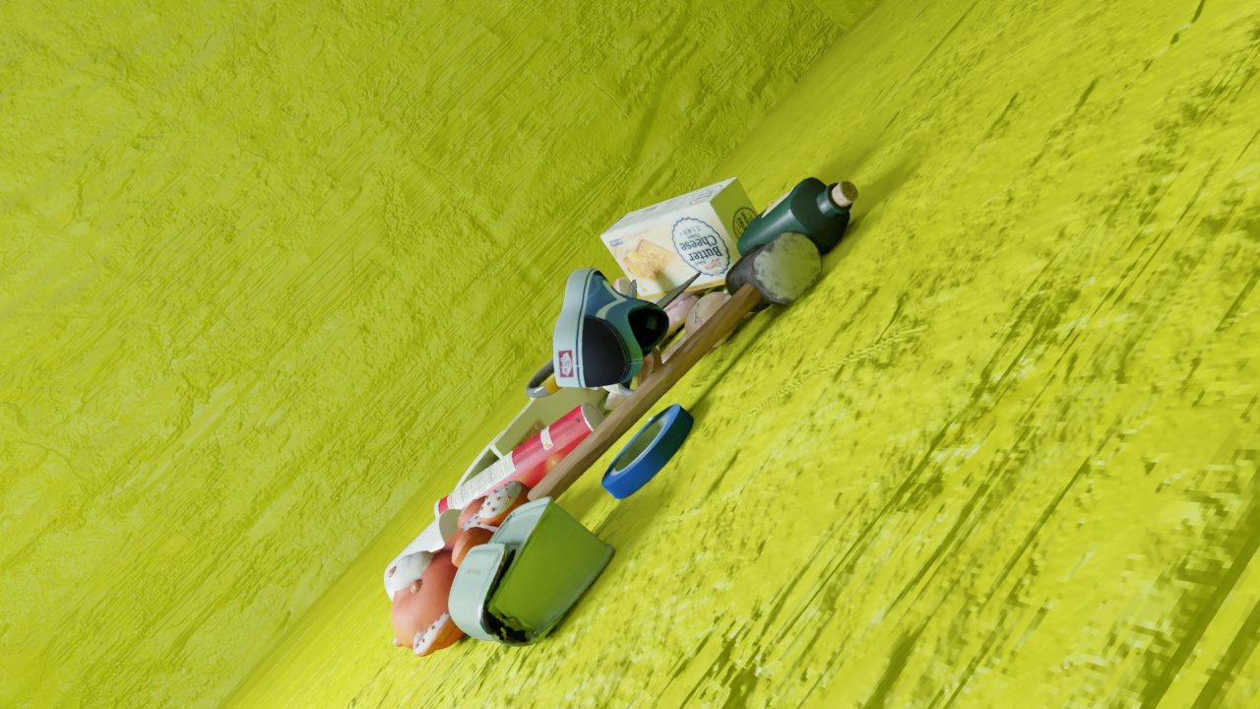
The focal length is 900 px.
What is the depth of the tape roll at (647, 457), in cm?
76.1
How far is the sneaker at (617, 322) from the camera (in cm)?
85.2
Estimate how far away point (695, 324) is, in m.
0.873
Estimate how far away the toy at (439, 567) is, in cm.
83.4
